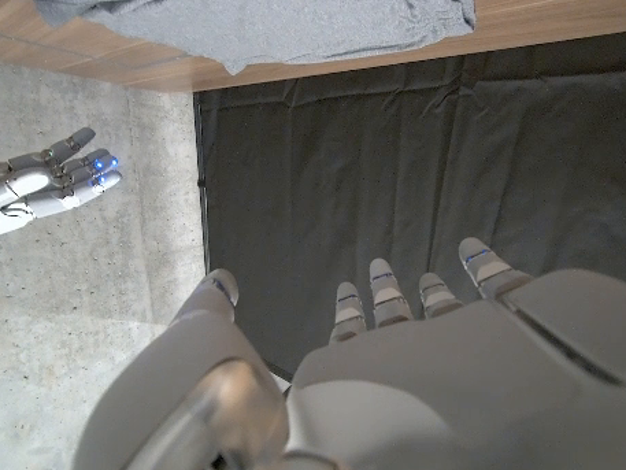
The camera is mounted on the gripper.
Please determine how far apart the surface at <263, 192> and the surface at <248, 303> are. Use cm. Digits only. 35.0
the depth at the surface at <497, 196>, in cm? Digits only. 58.0
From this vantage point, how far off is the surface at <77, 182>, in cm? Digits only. 32.7
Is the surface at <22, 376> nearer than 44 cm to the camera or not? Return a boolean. false
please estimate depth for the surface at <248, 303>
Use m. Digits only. 1.003
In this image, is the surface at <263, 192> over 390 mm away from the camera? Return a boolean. true
